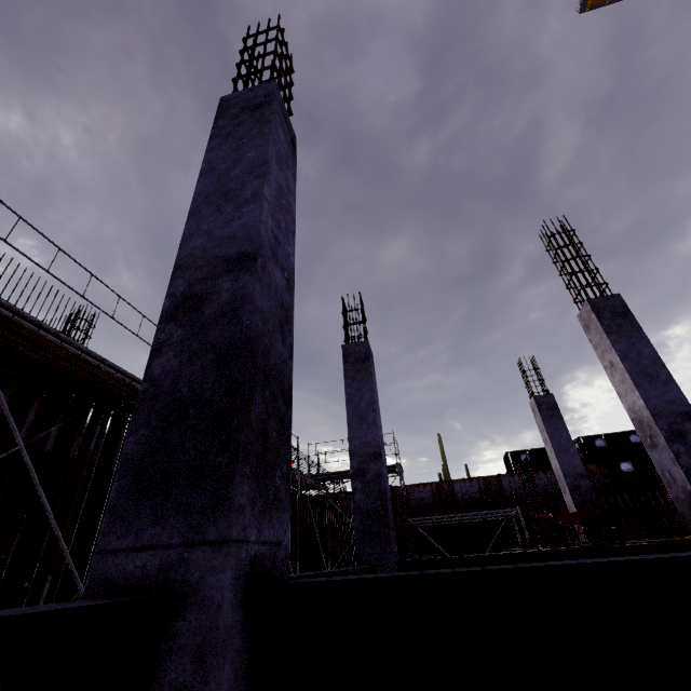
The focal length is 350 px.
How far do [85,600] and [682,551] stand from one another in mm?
7038

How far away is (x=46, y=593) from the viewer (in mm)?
5895

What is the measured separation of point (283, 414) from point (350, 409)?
16.1 ft

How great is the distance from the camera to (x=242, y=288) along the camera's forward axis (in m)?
1.99

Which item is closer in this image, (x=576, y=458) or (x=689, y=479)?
(x=689, y=479)

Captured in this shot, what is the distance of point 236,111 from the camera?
3.25 m

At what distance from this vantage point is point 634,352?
241 inches

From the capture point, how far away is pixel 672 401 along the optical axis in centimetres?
559

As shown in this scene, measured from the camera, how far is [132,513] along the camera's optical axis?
1451 millimetres

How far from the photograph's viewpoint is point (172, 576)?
129 centimetres

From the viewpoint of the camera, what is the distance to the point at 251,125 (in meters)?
3.03

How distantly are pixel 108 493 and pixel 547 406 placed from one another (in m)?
11.9

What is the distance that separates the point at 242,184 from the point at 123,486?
83.1 inches

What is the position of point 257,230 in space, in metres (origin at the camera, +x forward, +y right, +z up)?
(2.24, -0.57, 0.74)

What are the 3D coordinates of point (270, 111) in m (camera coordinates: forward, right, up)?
(3.08, -0.67, 2.08)

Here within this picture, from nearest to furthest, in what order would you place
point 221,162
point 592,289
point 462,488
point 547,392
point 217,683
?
point 217,683 < point 221,162 < point 592,289 < point 547,392 < point 462,488

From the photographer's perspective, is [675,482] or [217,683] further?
[675,482]

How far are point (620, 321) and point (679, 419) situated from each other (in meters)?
1.91

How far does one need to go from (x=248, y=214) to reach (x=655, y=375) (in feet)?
23.0

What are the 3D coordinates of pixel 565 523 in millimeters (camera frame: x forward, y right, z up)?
(7227, 4596, -3715)

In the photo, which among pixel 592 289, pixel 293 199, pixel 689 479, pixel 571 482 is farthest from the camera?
pixel 571 482

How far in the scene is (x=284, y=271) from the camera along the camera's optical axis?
2.56m

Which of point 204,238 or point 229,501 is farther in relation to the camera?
point 204,238
